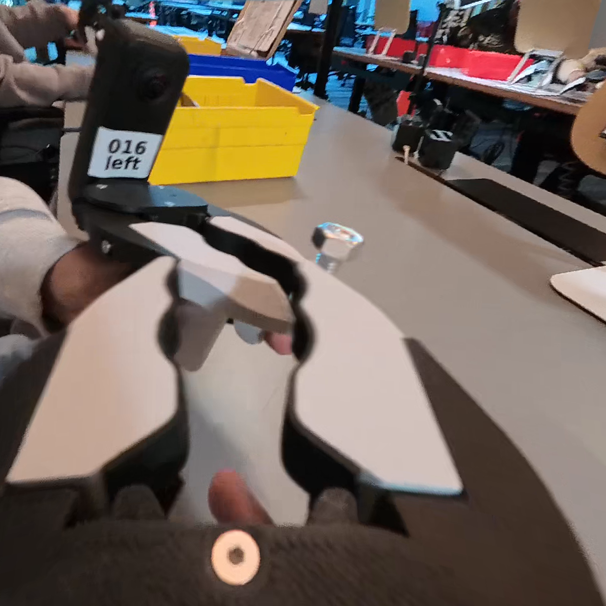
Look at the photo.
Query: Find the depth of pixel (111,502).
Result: Around 2.4 inches
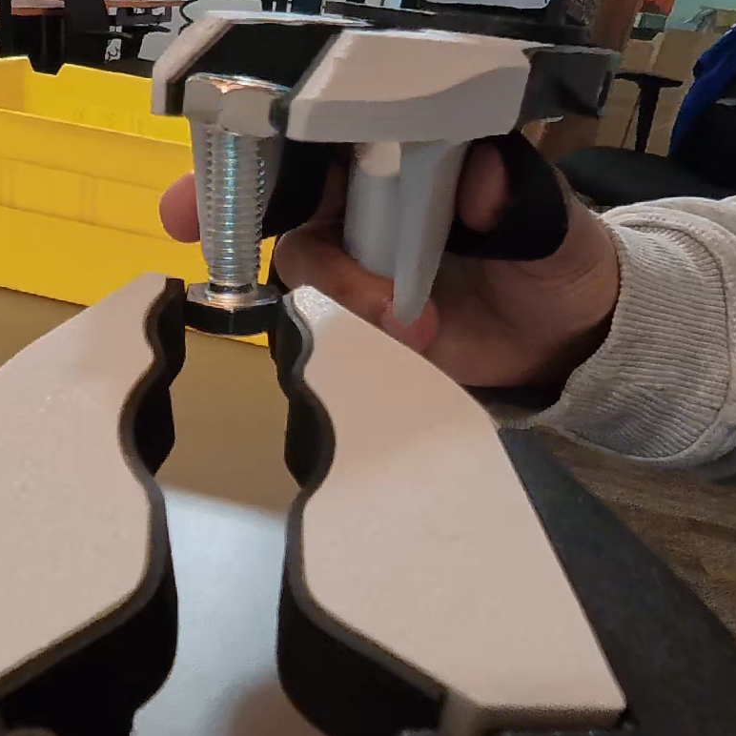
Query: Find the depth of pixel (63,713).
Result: Around 2.6 inches
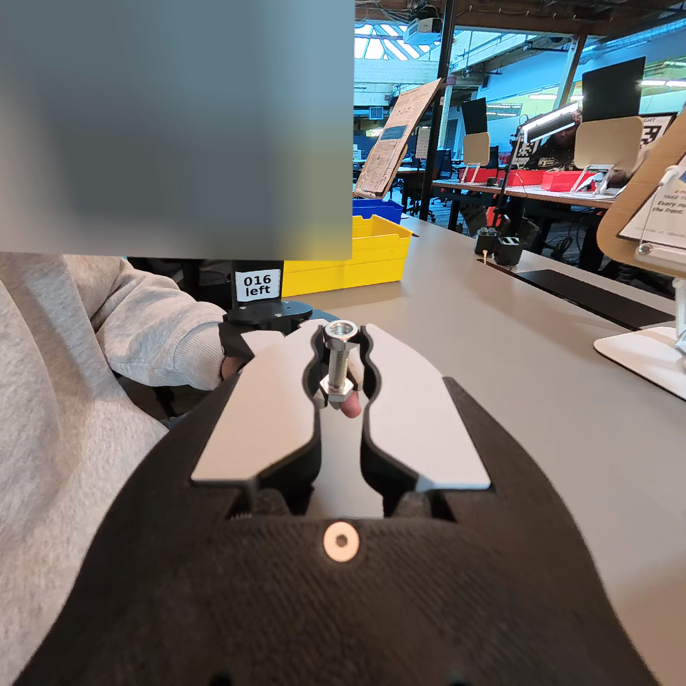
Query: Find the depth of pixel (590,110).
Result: Around 60.1 inches
